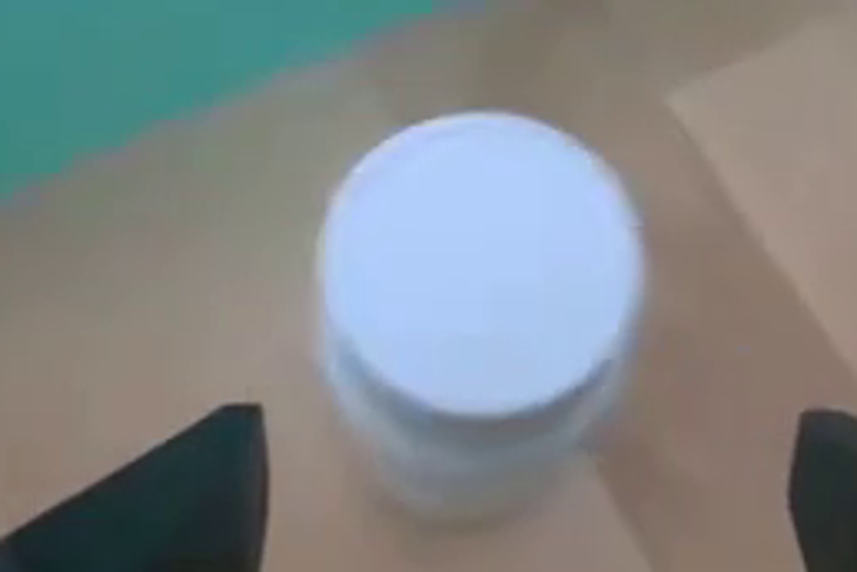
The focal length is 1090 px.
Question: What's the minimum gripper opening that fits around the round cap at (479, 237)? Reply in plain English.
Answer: I'd say 1.3 in.

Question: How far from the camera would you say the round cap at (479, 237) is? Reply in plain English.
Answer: 4.6 in or so.

